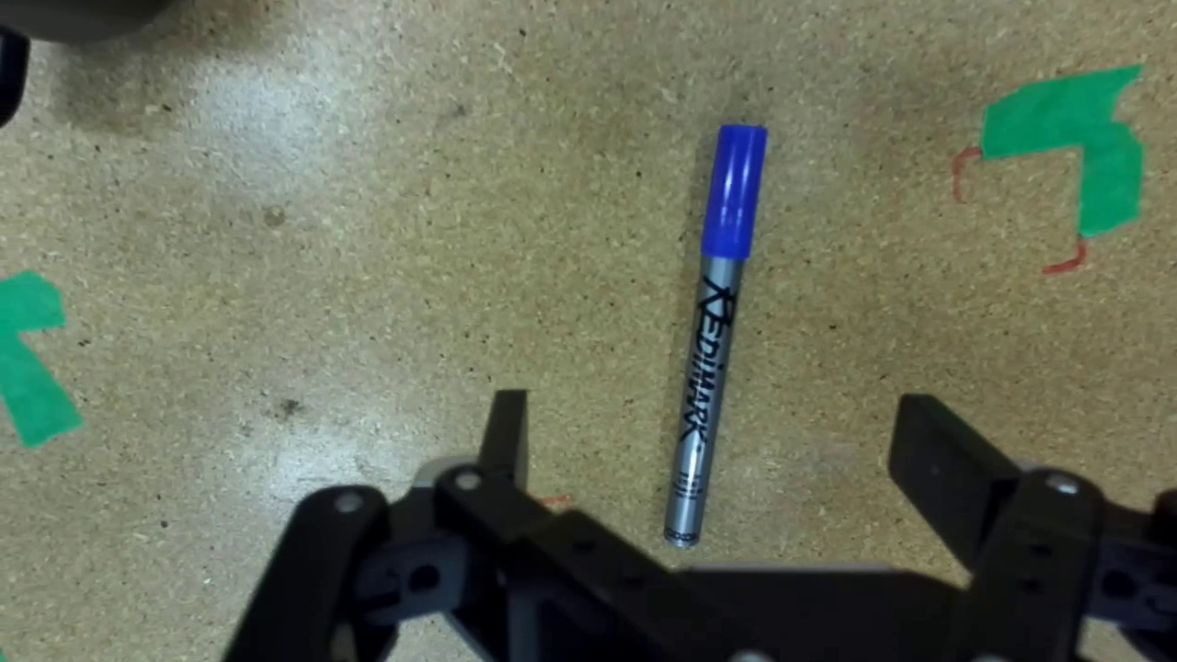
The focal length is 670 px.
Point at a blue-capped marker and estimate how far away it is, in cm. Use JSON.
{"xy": [712, 336], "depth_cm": 23.1}
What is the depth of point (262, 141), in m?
0.219
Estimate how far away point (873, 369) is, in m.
0.254
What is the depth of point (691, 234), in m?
0.235
